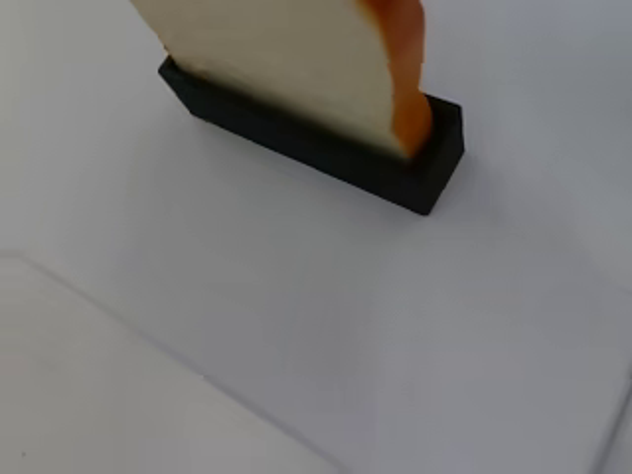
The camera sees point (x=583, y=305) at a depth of 20.5 centimeters.
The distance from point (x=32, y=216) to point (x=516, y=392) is 21.6 centimeters.
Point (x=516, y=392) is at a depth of 20.1 centimeters.
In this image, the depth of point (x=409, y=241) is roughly 22.3 centimeters.
